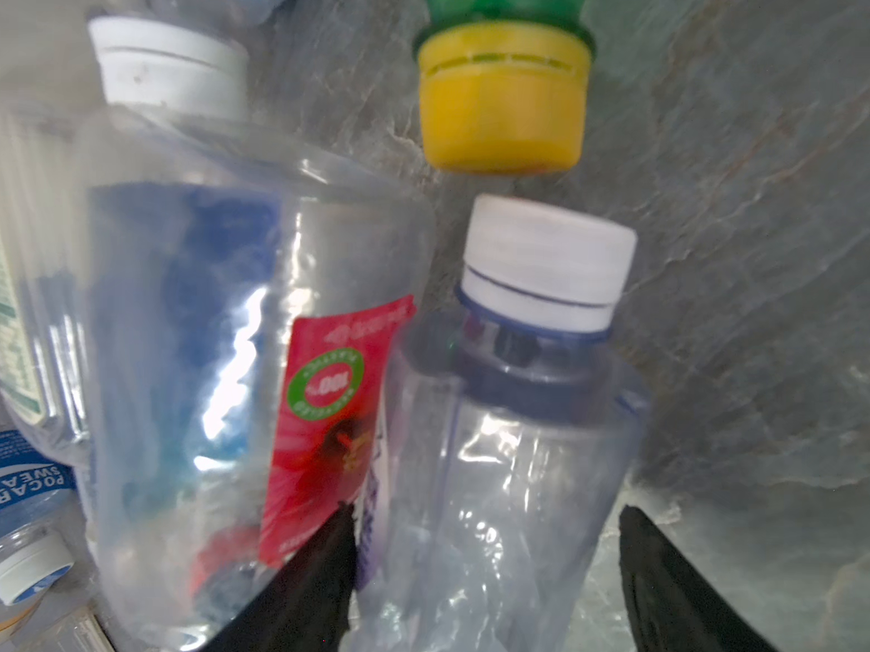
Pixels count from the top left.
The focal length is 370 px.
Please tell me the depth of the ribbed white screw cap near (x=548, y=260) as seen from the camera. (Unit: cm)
6.2cm
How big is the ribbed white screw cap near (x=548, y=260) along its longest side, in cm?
3.0cm
